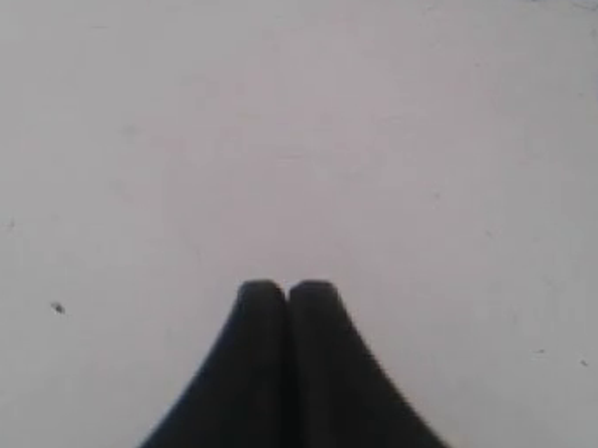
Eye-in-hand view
1. How far into the scene is the surface at (9, 215), counting from the camera?
274 mm
2. Which one is closer to the lens, the surface at (540, 74) or the surface at (138, 327), in this image?
the surface at (138, 327)
3. Can you tell me which is farther away, the surface at (157, 243) or the surface at (415, 125)?
the surface at (415, 125)
4. Estimate the true distance between the surface at (9, 215) and the surface at (415, 125).
146 mm
